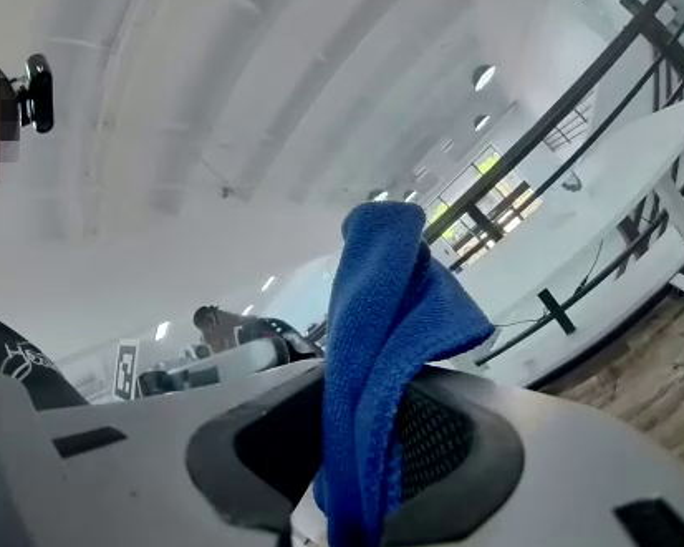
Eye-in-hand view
Question: what is the distance from camera to the surface at [332, 145] minus the distance to the surface at [282, 14]
(in meters)
Answer: 2.31

Question: Is the surface at [202, 130] less than 1 metre from the camera?
Answer: No.

Question: Depth estimate for the surface at [343, 166], please. (in meters)
Answer: 4.74

Question: distance camera the surface at [390, 106]
(in meters)
Answer: 4.07

